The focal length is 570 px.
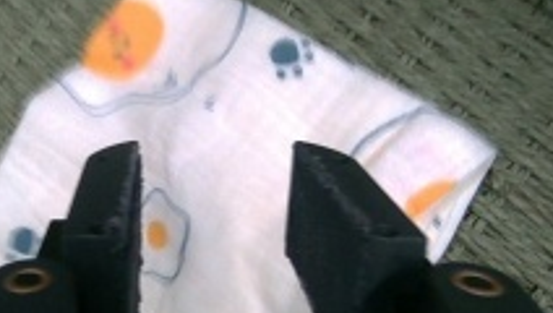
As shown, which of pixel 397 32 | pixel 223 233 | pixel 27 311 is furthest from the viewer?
pixel 397 32

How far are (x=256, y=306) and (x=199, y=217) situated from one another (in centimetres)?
3.5

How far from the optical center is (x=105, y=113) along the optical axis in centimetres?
20.3

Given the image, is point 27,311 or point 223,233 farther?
point 223,233

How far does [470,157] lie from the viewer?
0.637 ft

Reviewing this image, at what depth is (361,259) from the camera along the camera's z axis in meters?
0.08

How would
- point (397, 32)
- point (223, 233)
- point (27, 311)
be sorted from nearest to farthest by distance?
1. point (27, 311)
2. point (223, 233)
3. point (397, 32)

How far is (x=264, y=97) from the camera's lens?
203mm

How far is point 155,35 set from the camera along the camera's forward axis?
0.21m

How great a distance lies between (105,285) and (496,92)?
0.17 metres

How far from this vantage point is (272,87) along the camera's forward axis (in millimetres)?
204

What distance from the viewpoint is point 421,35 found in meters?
0.22

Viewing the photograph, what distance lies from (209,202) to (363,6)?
9.4 centimetres

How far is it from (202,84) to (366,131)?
0.194 feet

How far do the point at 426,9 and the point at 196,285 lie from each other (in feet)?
0.42

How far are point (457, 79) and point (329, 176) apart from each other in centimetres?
13.4

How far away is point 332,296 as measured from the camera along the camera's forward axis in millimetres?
86

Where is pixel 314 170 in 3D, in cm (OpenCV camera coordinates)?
(0.6, 0.2, 9.6)

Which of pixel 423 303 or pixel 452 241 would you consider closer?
pixel 423 303

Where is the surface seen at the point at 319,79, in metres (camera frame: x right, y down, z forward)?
(0.014, -0.027, 0.205)

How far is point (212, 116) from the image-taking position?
20.1 cm

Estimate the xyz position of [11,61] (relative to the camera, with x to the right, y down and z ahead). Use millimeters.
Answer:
(-113, -41, 226)

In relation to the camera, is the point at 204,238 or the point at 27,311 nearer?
the point at 27,311
